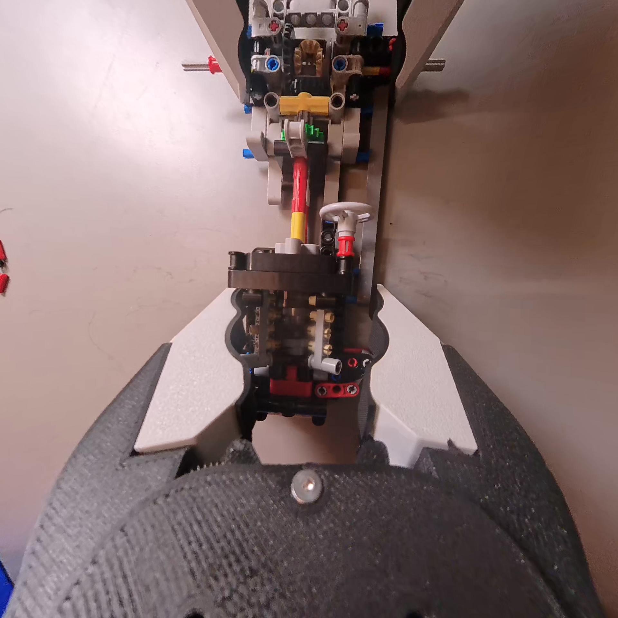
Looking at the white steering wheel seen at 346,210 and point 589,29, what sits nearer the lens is the white steering wheel seen at 346,210.
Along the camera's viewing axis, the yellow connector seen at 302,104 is thirteen centimetres out.
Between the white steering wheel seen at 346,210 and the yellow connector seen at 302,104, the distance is seven centimetres.
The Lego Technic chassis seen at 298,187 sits thirteen centimetres from the camera.
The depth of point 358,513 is five centimetres.
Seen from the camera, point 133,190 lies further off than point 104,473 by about twelve centimetres.
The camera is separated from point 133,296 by eighteen centimetres.
